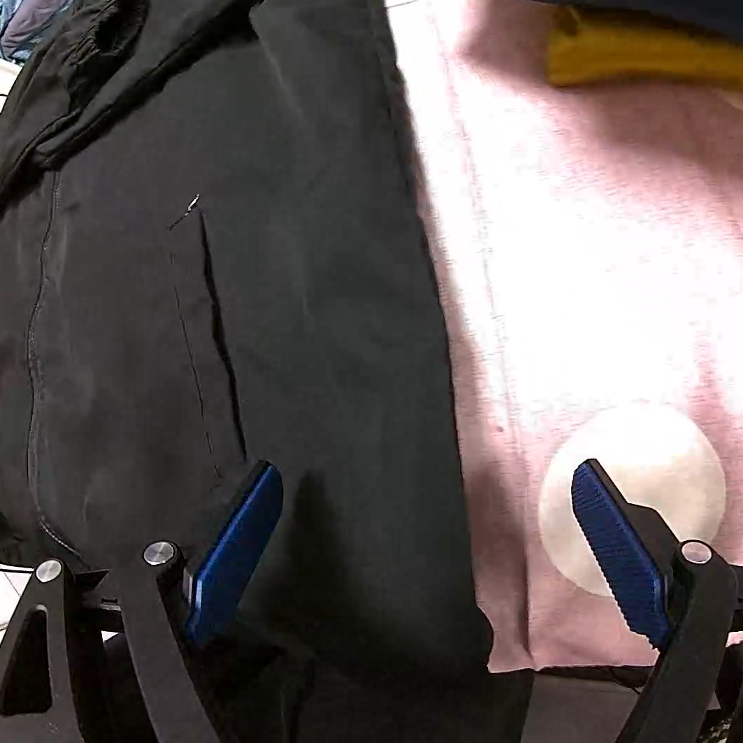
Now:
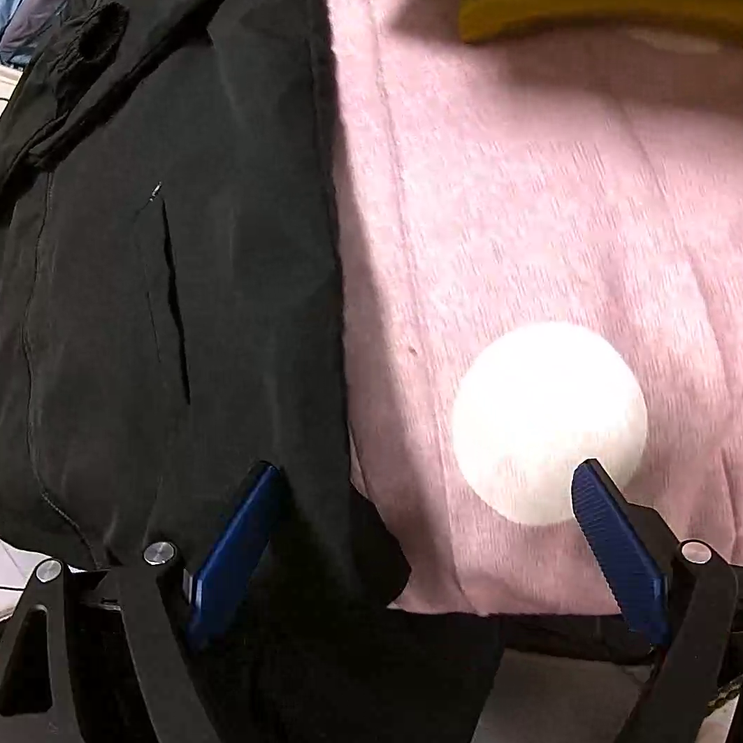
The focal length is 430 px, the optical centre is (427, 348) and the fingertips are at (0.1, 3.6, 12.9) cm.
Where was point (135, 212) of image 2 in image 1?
[165, 221]
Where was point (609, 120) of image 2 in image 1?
[706, 190]
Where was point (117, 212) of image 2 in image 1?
[143, 220]
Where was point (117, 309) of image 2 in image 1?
[144, 331]
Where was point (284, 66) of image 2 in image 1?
[349, 74]
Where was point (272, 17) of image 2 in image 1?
[330, 20]
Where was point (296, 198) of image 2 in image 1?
[371, 221]
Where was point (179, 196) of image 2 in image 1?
[220, 210]
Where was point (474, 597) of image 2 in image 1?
[537, 656]
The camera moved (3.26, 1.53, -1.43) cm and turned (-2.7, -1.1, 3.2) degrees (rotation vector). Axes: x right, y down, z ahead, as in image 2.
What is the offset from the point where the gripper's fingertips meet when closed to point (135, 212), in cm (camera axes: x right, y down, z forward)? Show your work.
Match in image 1: (165, 221)
Lens distortion: too large to triangulate
Depth by eye ≈ 21.0 cm
Right of the camera ≈ -18.0 cm
Down from the camera ≈ -8.4 cm
From the fingertips = (right, down, depth) − fingertips = (-18.0, -8.4, 21.0) − (0.1, 3.6, 12.9) = (-18.1, -12.0, 8.1) cm
If I closed now, would that point be between the fingertips? no
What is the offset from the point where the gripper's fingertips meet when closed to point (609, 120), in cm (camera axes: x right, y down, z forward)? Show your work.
Match in image 1: (706, 190)
Lens distortion: too large to triangulate
Depth by eye ≈ 13.5 cm
Right of the camera ≈ 6.9 cm
Down from the camera ≈ -8.6 cm
From the fingertips = (right, down, depth) − fingertips = (6.9, -8.6, 13.5) − (0.1, 3.6, 12.9) = (6.8, -12.2, 0.6) cm
If I closed now, would that point be between the fingertips? no
